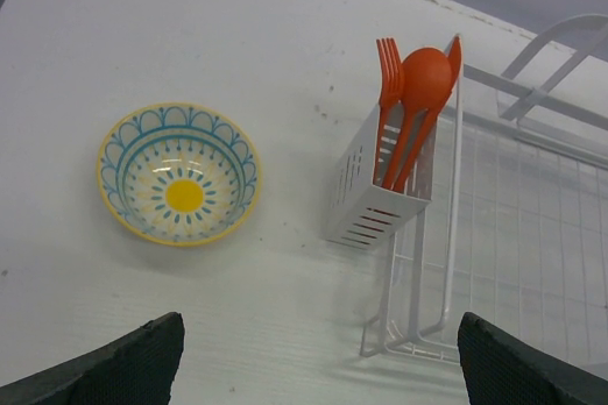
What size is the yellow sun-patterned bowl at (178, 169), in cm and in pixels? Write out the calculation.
Actual span ≈ 11.9 cm
Edge pixels: (97, 175), (260, 175)
Span in the image = 260 − 97 = 163 px
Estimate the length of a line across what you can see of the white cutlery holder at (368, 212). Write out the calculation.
Actual span ≈ 11.8 cm
Edge pixels: (374, 247), (389, 113)
Span in the image = √((389 − 374)² + (247 − 113)²) = 135 px
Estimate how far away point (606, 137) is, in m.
0.592
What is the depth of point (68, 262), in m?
0.350
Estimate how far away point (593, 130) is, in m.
0.587
